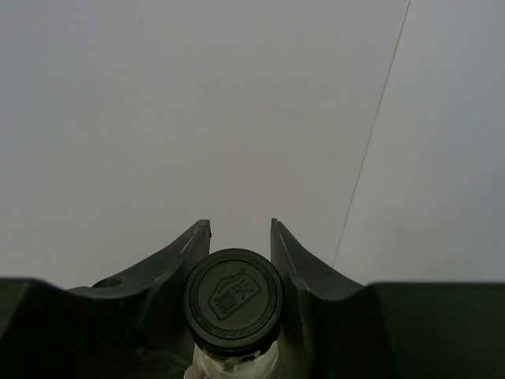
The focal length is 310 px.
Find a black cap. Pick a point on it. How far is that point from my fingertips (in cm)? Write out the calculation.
Where the fingertips would meet: at (239, 228), depth ≈ 14.9 cm
Black cap: at (233, 287), depth ≈ 9.1 cm
Forward = object depth - fingertip depth = 9.1 - 14.9 = -5.8 cm
Right of the fingertips ≈ 0.1 cm
Down from the fingertips ≈ 1.1 cm
Total distance = √(forward² + right² + down²) = √((-5.8)² + 0.1² + 1.1²) = 5.9 cm
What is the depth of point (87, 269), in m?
0.32
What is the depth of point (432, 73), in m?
0.23
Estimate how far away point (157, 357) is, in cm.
7.1
